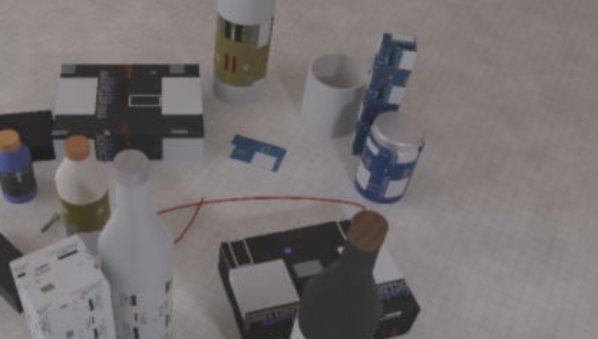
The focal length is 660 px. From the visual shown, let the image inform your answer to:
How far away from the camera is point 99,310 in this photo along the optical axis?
23.94 inches

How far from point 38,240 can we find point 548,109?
0.868 meters

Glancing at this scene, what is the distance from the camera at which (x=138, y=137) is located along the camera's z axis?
3.073 ft

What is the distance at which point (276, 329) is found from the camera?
73.9 cm

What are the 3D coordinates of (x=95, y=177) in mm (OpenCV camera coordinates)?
(-242, 9, 758)

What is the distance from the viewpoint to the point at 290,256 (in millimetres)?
815

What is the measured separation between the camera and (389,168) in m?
0.924

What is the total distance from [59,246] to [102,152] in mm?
358

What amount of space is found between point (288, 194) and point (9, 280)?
40.9 cm

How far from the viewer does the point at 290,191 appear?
97.3cm

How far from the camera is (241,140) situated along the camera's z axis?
3.395 ft

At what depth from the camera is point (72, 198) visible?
757mm

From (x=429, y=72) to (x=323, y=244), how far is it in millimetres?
513

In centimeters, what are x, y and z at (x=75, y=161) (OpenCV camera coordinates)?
(-25.9, -1.0, 73.8)
